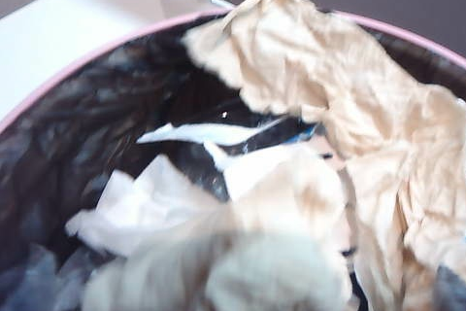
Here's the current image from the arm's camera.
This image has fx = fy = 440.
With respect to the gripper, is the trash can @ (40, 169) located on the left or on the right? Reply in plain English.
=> Relative to my fingers, the trash can @ (40, 169) is on my left.
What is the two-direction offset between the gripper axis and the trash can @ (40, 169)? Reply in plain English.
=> The sideways and vertical offset from the gripper's axis to the trash can @ (40, 169) is 9.5 cm to the left and 4.3 cm down.
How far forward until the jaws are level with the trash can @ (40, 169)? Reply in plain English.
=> The remaining forward travel before the fingers are even with the trash can @ (40, 169) is 7.9 cm.
